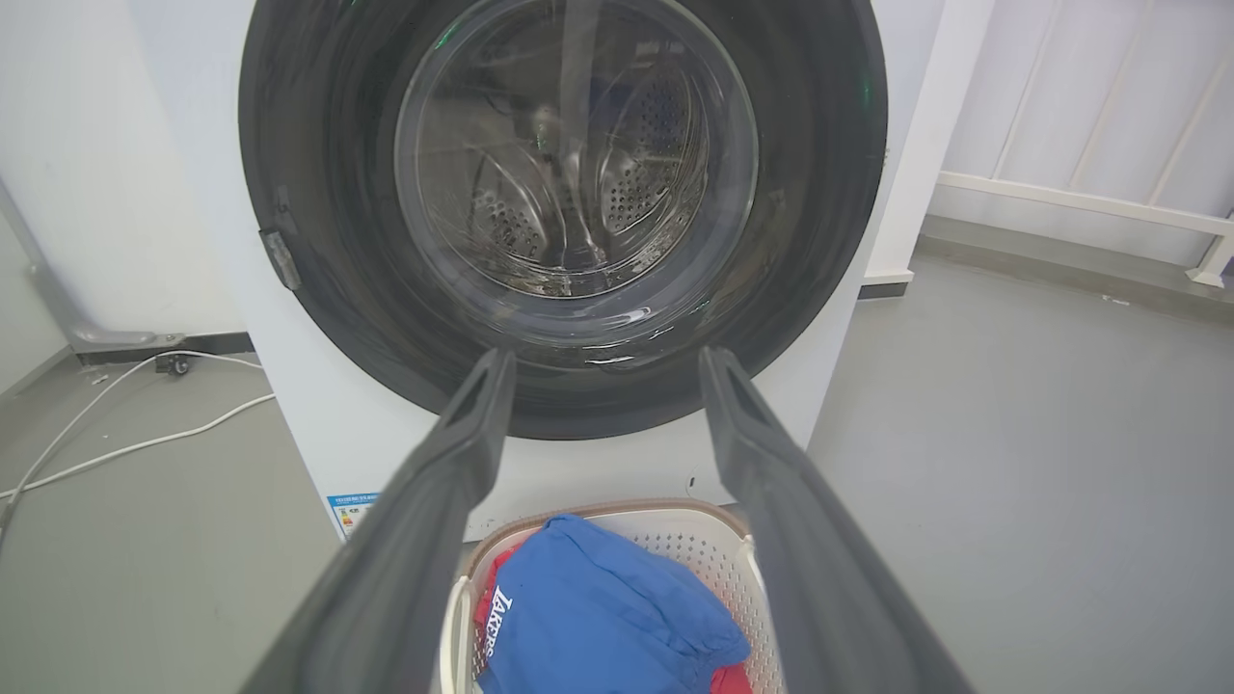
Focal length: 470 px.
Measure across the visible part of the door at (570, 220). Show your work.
Real span ~ 48.6 cm
Edges: (257, 220), (866, 220)
Apparent span = 866 - 257 = 609 px
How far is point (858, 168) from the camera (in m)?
0.384
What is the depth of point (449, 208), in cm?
42.4
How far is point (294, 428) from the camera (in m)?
0.481
